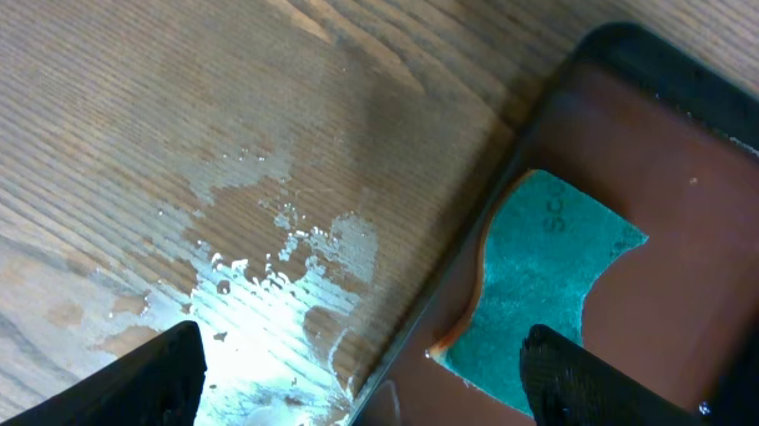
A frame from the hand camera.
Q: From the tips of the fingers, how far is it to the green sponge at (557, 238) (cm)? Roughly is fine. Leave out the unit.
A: 15
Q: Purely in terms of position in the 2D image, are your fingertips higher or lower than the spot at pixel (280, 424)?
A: higher
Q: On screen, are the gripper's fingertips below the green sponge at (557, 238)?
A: yes
